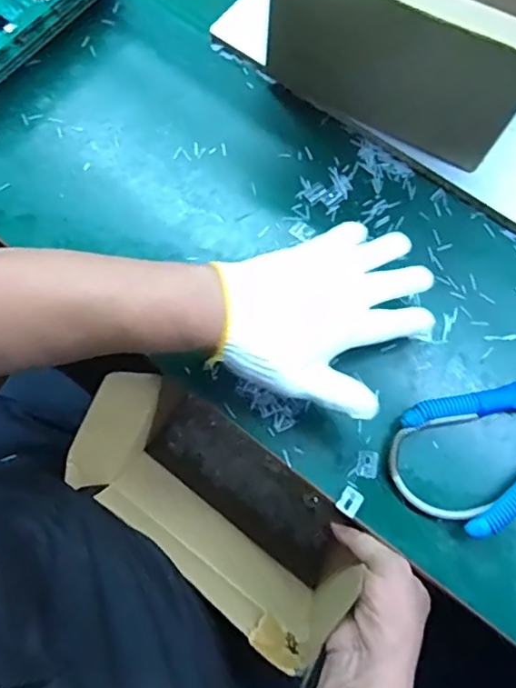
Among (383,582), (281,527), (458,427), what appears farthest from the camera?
(281,527)

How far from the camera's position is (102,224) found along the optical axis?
1.744 ft

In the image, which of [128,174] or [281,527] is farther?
[281,527]

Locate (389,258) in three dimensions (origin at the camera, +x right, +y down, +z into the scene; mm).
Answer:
(110, -72, 487)

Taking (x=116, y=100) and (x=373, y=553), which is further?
(x=116, y=100)

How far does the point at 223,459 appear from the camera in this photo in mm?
673

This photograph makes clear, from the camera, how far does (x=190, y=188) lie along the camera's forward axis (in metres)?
0.543

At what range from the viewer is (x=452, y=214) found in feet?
1.787

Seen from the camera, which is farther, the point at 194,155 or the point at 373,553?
the point at 194,155

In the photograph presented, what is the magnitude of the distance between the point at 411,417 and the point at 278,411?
10.9 centimetres

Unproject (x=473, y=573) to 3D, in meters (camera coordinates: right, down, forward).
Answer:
(0.166, 0.175, 0.471)

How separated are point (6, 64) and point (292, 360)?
0.398 metres

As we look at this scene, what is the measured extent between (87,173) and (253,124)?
0.554ft

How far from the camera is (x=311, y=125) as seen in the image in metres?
0.566

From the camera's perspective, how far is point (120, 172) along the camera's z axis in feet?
1.801

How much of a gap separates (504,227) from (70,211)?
1.333 feet

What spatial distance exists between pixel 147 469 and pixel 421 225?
1.183 ft

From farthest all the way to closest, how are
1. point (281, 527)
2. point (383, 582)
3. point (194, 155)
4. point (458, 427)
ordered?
point (281, 527) → point (194, 155) → point (458, 427) → point (383, 582)

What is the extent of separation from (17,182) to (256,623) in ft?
1.463

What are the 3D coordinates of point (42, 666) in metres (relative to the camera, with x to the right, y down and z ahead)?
(-0.102, 0.151, 0.287)

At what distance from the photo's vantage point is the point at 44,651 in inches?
11.66

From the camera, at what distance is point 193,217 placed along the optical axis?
534 millimetres

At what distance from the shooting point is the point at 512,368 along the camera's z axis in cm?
50.9
